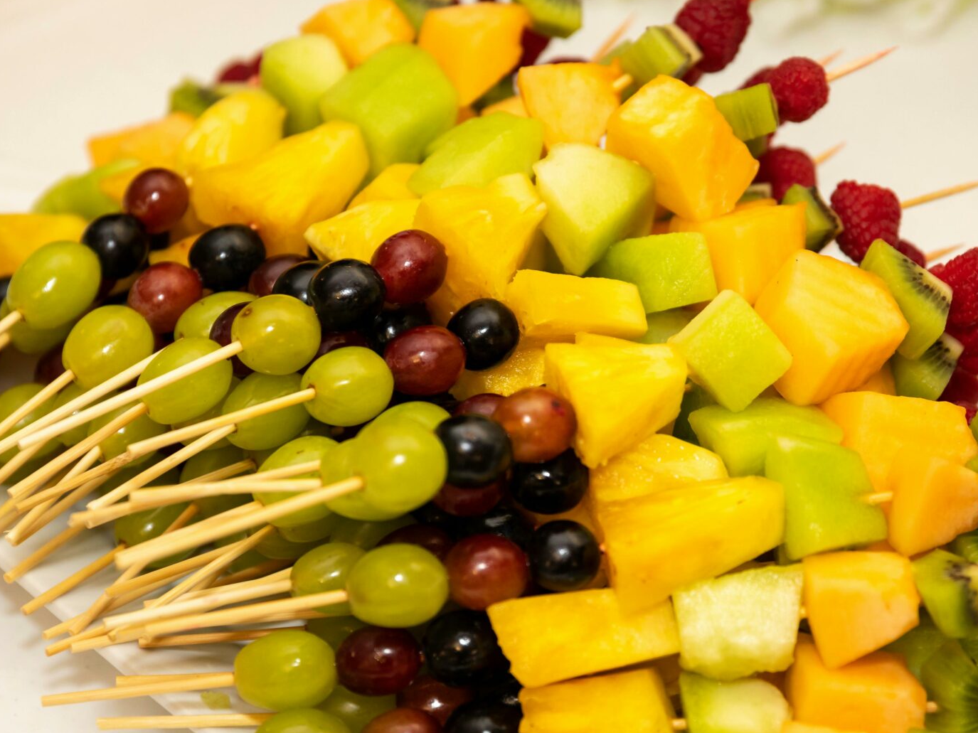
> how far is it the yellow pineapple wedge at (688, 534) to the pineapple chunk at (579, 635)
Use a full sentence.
The direct distance between the yellow pineapple wedge at (688, 534) and the pineapple chunk at (579, 635) works out to 3.3 centimetres.
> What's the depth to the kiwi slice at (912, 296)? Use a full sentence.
The kiwi slice at (912, 296) has a depth from the camera of 48.1 centimetres.
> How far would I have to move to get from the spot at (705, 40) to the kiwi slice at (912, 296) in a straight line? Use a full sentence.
From the spot at (705, 40) to the kiwi slice at (912, 296) it is 10.4 centimetres.
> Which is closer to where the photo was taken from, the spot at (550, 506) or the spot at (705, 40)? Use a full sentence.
Between the spot at (550, 506) and the spot at (705, 40), the one more in the foreground is the spot at (550, 506).
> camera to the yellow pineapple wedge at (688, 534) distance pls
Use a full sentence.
Looking through the camera, the yellow pineapple wedge at (688, 534) is about 43.4 centimetres away.
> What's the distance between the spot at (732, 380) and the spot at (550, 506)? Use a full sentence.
The straight-line distance between the spot at (732, 380) and the spot at (550, 506) is 5.2 centimetres.
